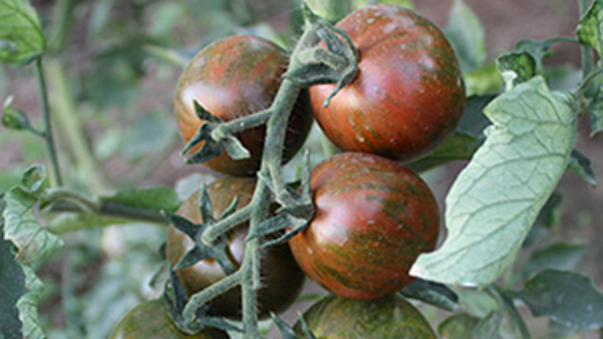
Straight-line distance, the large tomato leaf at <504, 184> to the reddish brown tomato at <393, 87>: 2.1 inches.
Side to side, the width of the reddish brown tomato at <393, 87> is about 1.8 inches.
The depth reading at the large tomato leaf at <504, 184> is 14.2 inches.
